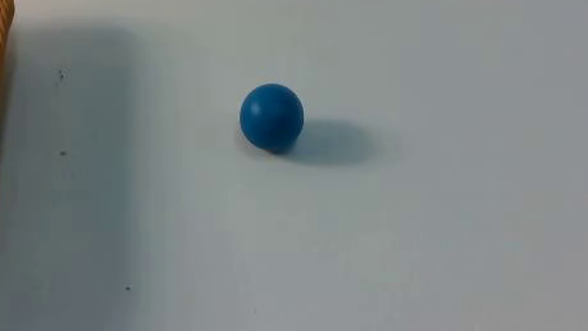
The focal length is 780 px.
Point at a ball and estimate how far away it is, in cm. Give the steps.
Location: (272, 114)
Edges: (260, 149), (282, 85)
Apparent span = √((282 - 260)² + (149 - 85)²) = 68 px
Physical span ≈ 4.4 cm
Distance = focal length · physical span / apparent span = 780 · 4.4 / 68 = 50.5 cm
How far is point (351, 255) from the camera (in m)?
0.469
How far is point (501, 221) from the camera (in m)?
0.482
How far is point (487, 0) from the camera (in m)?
0.624
